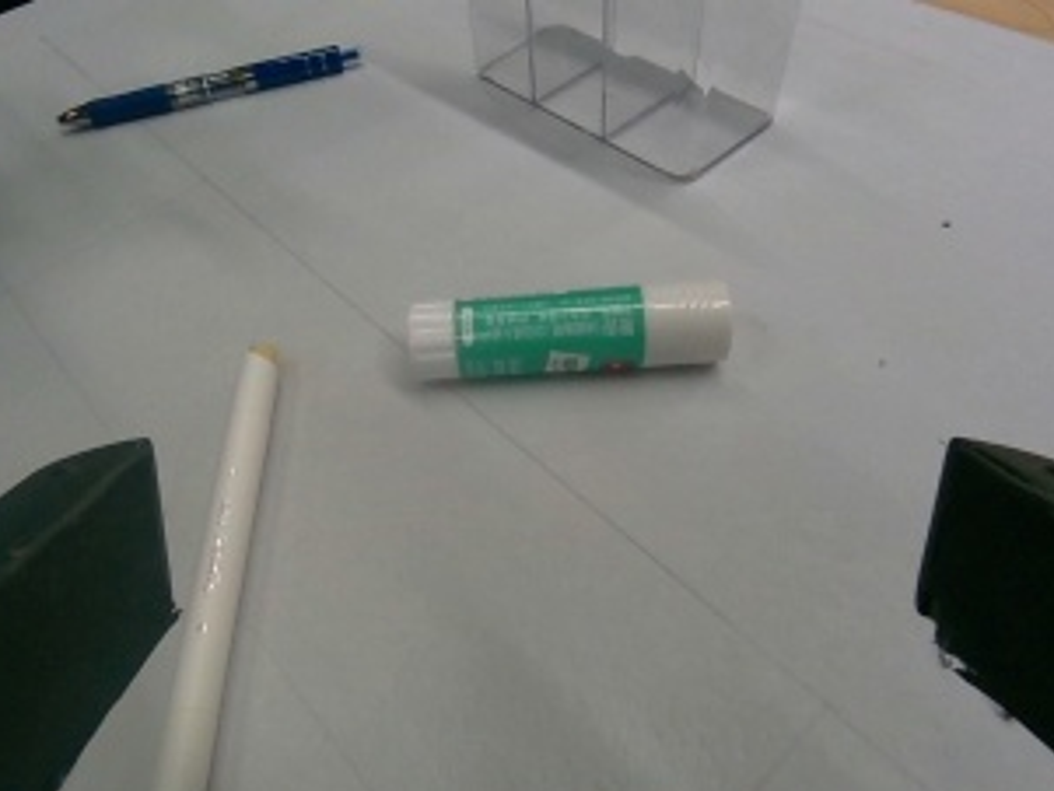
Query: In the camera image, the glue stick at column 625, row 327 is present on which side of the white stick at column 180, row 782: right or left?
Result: right
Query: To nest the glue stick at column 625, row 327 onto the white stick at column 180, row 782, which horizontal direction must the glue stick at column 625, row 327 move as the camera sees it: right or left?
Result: left
